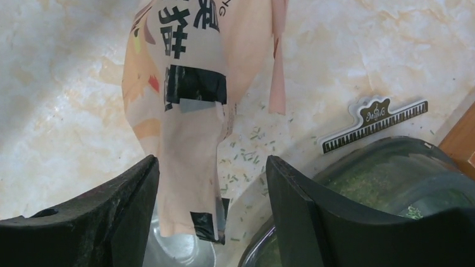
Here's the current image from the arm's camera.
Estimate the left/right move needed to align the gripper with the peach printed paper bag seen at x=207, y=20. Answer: Something like 4 mm left.
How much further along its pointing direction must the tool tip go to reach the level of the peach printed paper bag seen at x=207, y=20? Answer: Estimated 56 mm.
